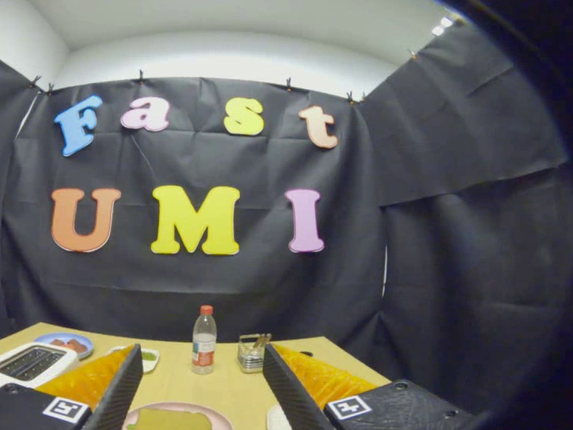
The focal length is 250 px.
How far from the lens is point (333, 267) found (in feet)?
3.722

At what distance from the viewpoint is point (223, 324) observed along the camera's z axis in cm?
91.2

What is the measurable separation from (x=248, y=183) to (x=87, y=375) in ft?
3.440

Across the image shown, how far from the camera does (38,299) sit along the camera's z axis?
23.40 inches

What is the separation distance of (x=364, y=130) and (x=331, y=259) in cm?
84.4

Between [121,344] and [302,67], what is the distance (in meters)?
1.909

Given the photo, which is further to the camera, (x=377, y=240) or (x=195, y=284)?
(x=377, y=240)

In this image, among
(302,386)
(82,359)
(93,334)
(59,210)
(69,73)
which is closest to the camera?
(302,386)

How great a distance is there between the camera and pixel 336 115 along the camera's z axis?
132.1 centimetres

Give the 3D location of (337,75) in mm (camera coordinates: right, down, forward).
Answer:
(443, -1093, 1463)

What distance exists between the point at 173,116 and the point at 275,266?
0.911 m

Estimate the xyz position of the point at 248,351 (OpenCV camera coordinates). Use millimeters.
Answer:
(-81, 431, 599)

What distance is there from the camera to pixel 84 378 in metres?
0.060

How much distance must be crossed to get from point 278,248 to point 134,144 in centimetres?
82.7

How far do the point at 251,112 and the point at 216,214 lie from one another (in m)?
0.618

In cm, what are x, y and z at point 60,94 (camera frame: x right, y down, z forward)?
(-114.0, -84.9, 80.6)

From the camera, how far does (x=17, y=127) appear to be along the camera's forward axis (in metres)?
0.593

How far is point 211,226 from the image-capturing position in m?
0.987

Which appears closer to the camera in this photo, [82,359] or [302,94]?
[82,359]

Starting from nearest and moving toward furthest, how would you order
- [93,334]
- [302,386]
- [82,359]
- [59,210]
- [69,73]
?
[302,386]
[82,359]
[93,334]
[59,210]
[69,73]

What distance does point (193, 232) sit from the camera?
0.954m

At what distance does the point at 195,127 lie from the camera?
1045mm

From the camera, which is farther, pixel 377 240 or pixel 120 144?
pixel 377 240
